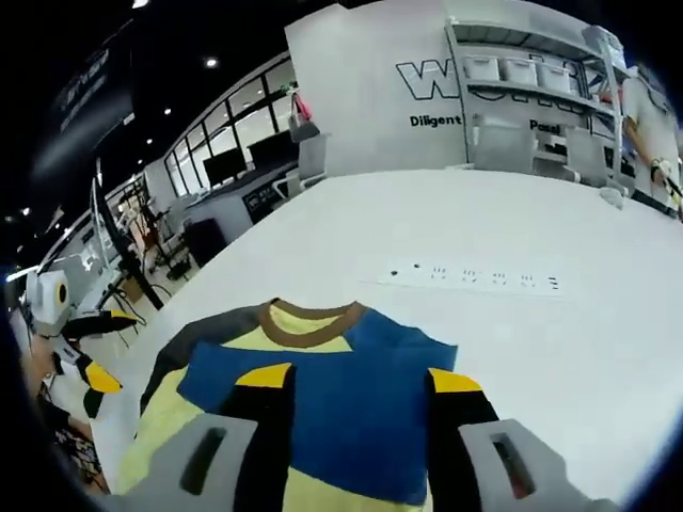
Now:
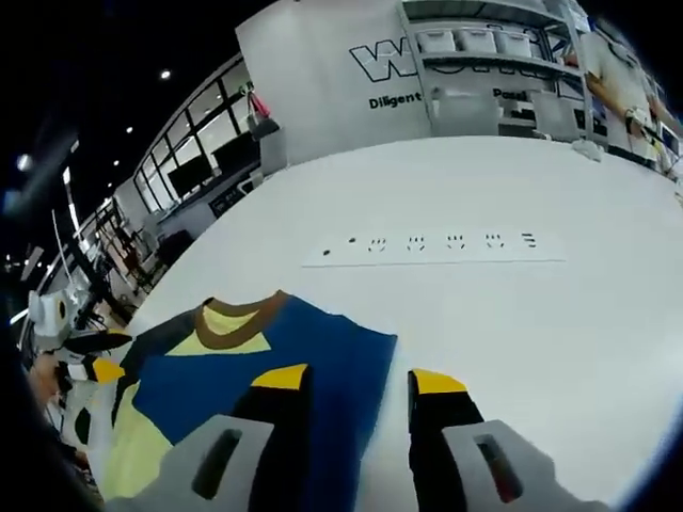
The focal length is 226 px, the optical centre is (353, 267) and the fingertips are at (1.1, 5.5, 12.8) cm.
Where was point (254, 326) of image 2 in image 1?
[333, 330]
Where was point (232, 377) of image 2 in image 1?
[310, 372]
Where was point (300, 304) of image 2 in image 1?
[376, 315]
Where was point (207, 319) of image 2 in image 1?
[275, 318]
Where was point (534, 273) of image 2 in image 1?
[555, 310]
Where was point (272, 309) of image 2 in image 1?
[352, 317]
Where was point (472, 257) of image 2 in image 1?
[511, 292]
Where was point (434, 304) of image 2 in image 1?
[483, 326]
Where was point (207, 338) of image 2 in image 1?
[276, 335]
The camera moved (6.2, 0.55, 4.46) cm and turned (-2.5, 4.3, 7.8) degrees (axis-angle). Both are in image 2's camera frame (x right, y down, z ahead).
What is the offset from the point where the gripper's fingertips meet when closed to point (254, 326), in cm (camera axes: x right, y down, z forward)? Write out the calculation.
Match in image 1: (333, 330)
Lens distortion: too large to triangulate
Depth by eye ≈ 19.3 cm
Right of the camera ≈ -9.4 cm
Down from the camera ≈ 5.6 cm
From the fingertips = (right, down, depth) - fingertips = (-9.4, 5.6, 19.3) - (1.1, 5.5, 12.8) = (-10.5, 0.1, 6.5) cm
Between the fingers? no
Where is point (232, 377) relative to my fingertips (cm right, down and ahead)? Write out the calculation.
Match in image 1: (310, 372)
Lens distortion: too large to triangulate
Depth by eye ≈ 15.7 cm
Right of the camera ≈ -10.5 cm
Down from the camera ≈ 9.5 cm
From the fingertips = (right, down, depth) - fingertips = (-10.5, 9.5, 15.7) - (1.1, 5.5, 12.8) = (-11.6, 4.0, 2.9) cm
Between the fingers? no
